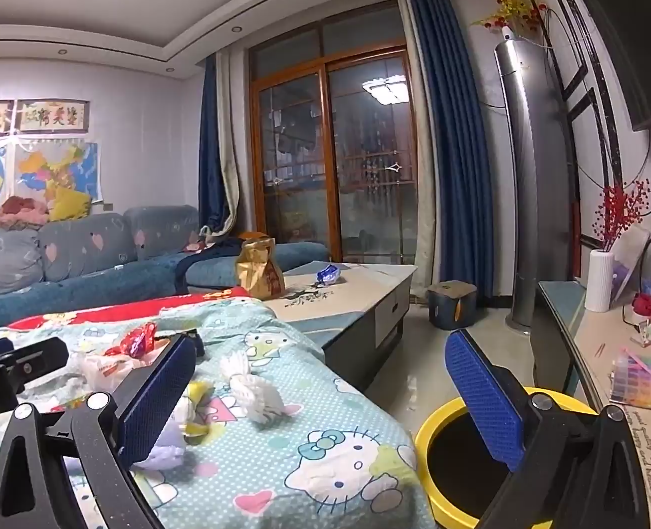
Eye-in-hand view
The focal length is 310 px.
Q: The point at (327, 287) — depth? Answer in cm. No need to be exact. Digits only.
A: 138
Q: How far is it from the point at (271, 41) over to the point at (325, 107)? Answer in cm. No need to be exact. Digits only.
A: 110
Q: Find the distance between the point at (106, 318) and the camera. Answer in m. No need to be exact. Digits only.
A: 0.63
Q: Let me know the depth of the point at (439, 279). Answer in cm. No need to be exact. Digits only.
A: 204
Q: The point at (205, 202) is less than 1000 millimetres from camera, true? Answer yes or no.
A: No
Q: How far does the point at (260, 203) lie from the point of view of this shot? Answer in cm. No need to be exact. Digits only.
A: 298
